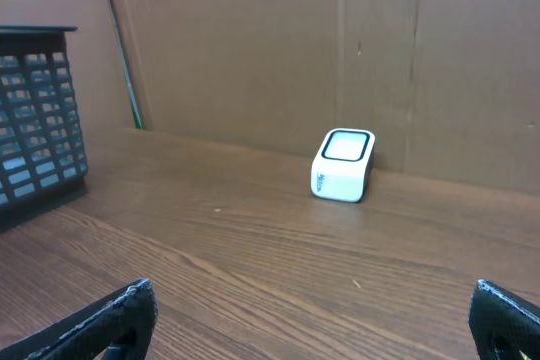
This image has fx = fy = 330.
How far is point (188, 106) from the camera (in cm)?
88.9
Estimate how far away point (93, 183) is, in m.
0.641
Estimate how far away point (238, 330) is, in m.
0.315
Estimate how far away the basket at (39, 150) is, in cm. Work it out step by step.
Actual span ~ 25.4 cm
Edges: (40, 194), (41, 26)
Span in pixels = sqrt((41 - 40)**2 + (194 - 26)**2) = 168 px
Depth = focal length * actual span / span in pixels = 330 * 25.4 / 168 = 49.9 cm
